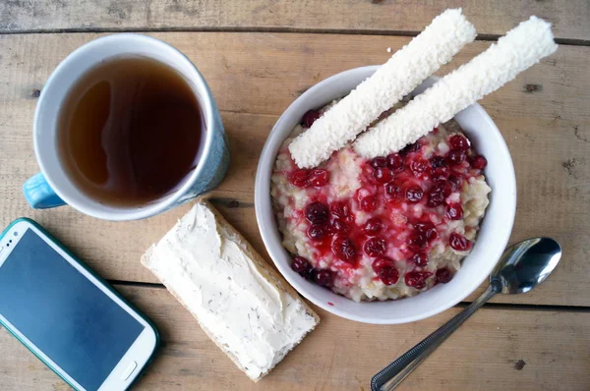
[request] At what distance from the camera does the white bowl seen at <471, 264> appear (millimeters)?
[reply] About 457 mm.
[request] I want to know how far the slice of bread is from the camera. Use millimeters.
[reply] About 508 mm.
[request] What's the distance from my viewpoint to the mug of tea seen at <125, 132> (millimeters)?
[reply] About 439 mm.
